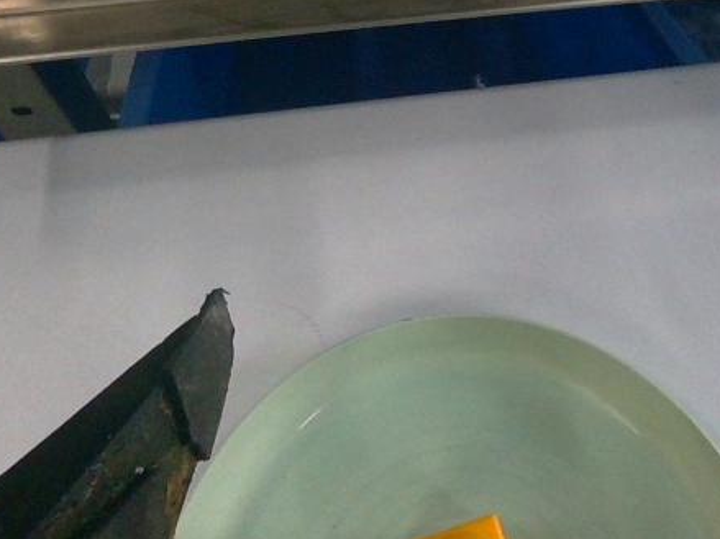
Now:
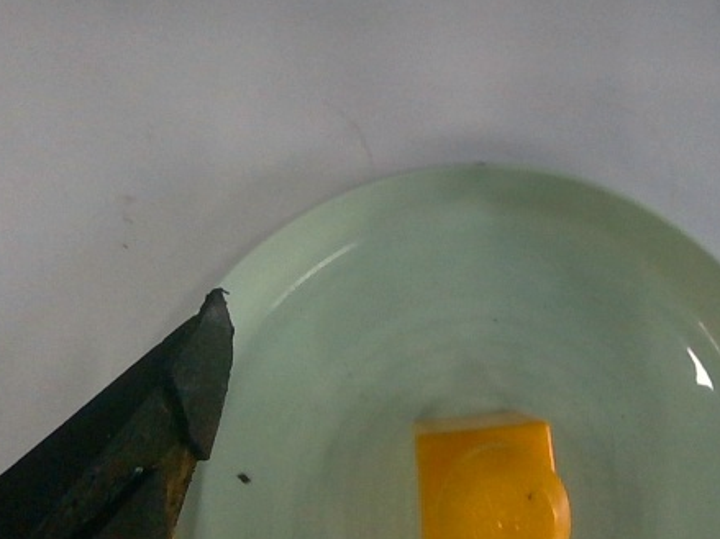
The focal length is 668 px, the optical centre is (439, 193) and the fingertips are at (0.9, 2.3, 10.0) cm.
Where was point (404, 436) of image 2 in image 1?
out of view
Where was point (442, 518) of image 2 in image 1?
out of view
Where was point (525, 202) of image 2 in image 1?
[456, 344]
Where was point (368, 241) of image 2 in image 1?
[329, 405]
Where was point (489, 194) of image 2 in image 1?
[425, 343]
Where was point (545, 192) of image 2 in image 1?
[470, 333]
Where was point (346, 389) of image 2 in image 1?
out of view
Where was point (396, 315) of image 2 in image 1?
[364, 464]
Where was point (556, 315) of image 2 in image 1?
[501, 435]
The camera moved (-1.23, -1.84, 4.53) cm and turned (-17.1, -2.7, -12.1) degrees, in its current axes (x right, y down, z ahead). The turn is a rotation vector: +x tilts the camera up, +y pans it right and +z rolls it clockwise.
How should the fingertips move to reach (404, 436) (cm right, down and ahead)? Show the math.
In image 1: out of view, so can't triangulate
Depth by eye ≈ 17.6 cm
Right of the camera = (x - centre x) × depth / focal length = (404 - 439) × 17.6 / 668 = -0.9 cm
Down from the camera = (y - centre y) × depth / focal length = (436 - 193) × 17.6 / 668 = 6.4 cm
From the fingertips = (right, down, depth) - fingertips = (-0.9, 6.4, 17.6) - (0.9, 2.3, 10.0) = (-1.8, 4.1, 7.6) cm
Would closing now pinch that exact spot? no
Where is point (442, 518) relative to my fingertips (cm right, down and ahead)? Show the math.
In image 1: out of view, so can't triangulate
Depth by eye ≈ 12.3 cm
Right of the camera = (x - centre x) × depth / focal length = (442 - 439) × 12.3 / 668 = 0.1 cm
Down from the camera = (y - centre y) × depth / focal length = (518 - 193) × 12.3 / 668 = 6.0 cm
From the fingertips = (right, down, depth) - fingertips = (0.1, 6.0, 12.3) - (0.9, 2.3, 10.0) = (-0.8, 3.7, 2.3) cm
Would closing now pinch that exact spot? no
